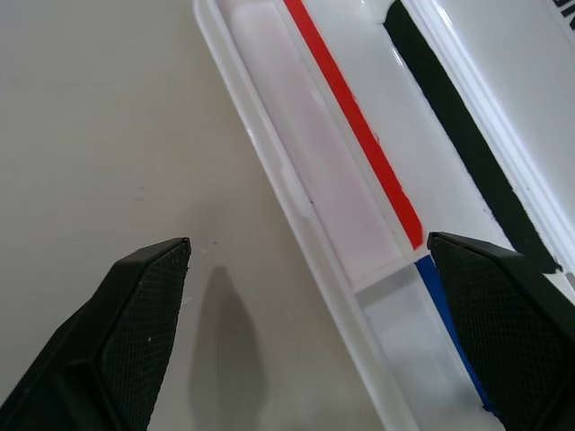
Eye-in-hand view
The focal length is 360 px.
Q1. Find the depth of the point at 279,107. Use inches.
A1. 5 in.

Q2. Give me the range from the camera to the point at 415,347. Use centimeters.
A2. 12 cm.

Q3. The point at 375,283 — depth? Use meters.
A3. 0.13 m.

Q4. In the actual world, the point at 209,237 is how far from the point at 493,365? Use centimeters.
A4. 9 cm.

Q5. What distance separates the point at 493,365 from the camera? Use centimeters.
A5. 7 cm.

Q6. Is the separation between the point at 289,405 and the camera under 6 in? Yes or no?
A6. Yes.

